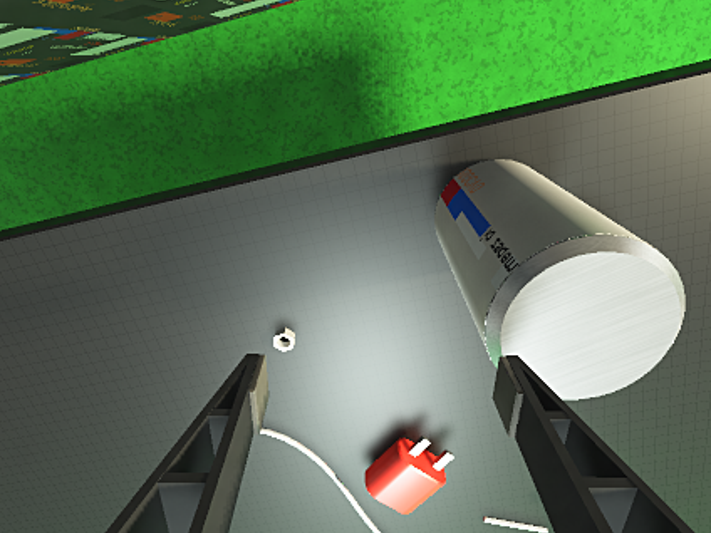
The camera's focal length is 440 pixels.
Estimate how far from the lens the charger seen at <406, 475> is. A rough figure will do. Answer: 32 cm
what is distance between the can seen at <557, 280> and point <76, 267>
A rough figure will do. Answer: 28 cm
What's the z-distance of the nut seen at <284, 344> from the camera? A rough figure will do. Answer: 30 cm
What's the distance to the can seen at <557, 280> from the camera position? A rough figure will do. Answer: 14 cm
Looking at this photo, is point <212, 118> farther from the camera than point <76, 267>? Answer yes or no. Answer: yes
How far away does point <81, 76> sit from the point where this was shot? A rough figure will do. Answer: 100 cm
